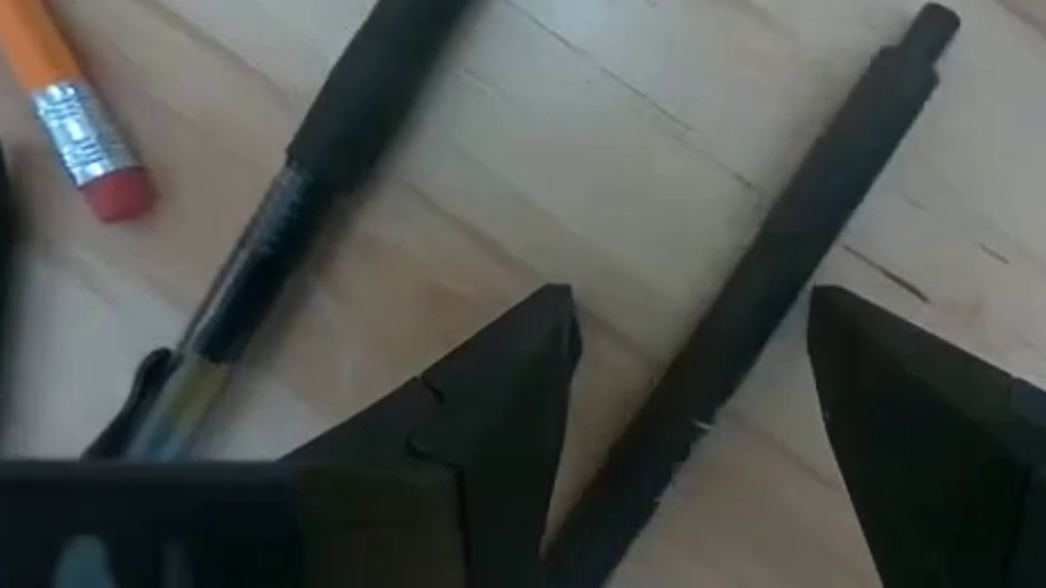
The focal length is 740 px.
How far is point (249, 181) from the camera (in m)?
0.105
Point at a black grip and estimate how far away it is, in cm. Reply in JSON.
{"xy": [359, 111], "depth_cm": 10.0}
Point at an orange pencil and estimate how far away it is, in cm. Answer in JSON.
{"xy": [104, 170], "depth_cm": 10.0}
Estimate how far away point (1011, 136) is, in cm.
11.1
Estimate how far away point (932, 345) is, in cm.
8.4
